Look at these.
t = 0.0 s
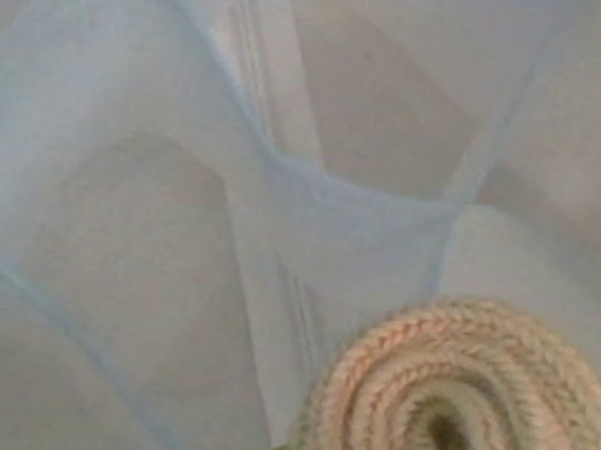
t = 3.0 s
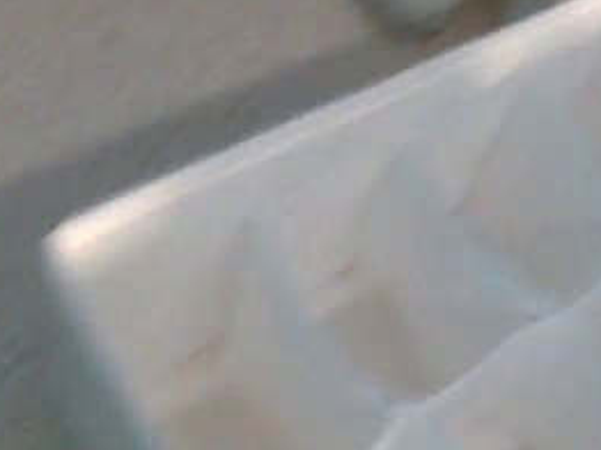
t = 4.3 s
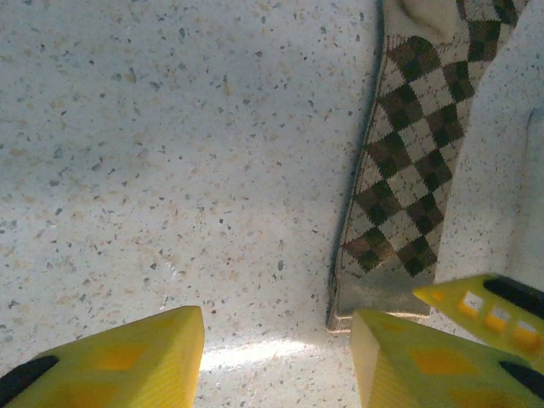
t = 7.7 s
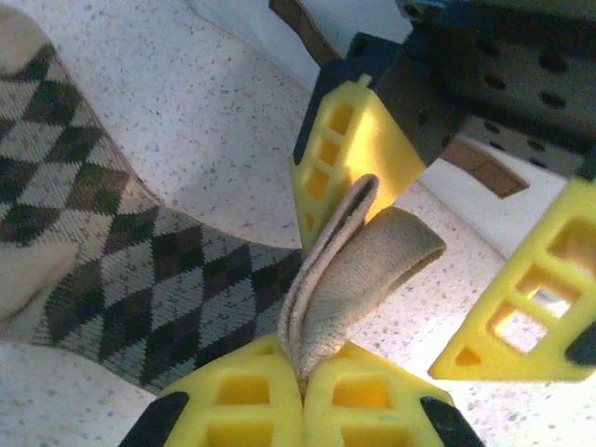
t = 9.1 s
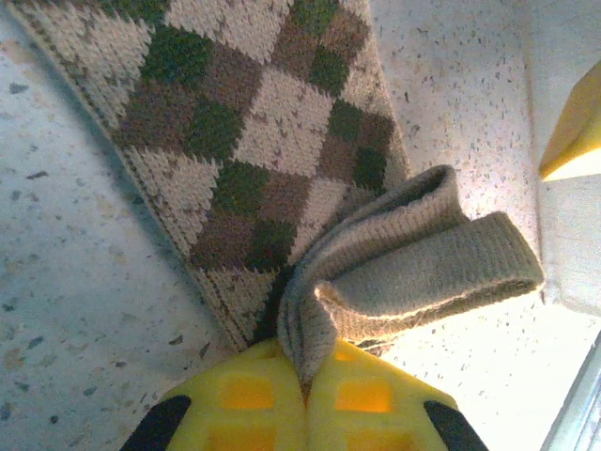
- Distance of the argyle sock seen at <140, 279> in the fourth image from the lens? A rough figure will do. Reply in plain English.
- The argyle sock seen at <140, 279> in the fourth image sits 167 millimeters from the camera.
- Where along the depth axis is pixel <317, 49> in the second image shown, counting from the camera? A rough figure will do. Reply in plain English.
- Looking through the camera, pixel <317, 49> in the second image shown is about 454 millimeters away.
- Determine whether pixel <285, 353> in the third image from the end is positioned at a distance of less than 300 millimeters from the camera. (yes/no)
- yes
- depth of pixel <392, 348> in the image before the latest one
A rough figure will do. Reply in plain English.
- The distance between the camera and pixel <392, 348> in the image before the latest one comes out to 198 millimeters.
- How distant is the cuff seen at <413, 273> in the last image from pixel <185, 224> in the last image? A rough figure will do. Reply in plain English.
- From pixel <185, 224> in the last image to the cuff seen at <413, 273> in the last image it is 52 millimeters.
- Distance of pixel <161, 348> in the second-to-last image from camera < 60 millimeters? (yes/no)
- no
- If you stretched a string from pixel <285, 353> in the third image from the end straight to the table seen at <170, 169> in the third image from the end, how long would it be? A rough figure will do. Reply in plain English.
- In the real scene, pixel <285, 353> in the third image from the end and the table seen at <170, 169> in the third image from the end are separated by 118 millimeters, point to point.
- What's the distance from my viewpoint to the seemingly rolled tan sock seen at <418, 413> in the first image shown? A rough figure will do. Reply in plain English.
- The seemingly rolled tan sock seen at <418, 413> in the first image shown appears at a camera distance of 69 millimeters.
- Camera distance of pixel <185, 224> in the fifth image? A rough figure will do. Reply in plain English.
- The range from the camera to pixel <185, 224> in the fifth image is 76 millimeters.
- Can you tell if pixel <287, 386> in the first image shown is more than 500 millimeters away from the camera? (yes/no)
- no
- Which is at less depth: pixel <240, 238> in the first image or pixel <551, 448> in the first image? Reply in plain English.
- Comparing how far pixel <240, 238> in the first image and pixel <551, 448> in the first image are from the camera, the nearer is pixel <551, 448> in the first image.
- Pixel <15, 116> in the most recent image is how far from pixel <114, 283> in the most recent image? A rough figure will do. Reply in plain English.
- The distance from pixel <114, 283> in the most recent image to pixel <15, 116> in the most recent image is 35 millimeters.
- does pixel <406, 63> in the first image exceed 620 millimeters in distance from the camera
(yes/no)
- no
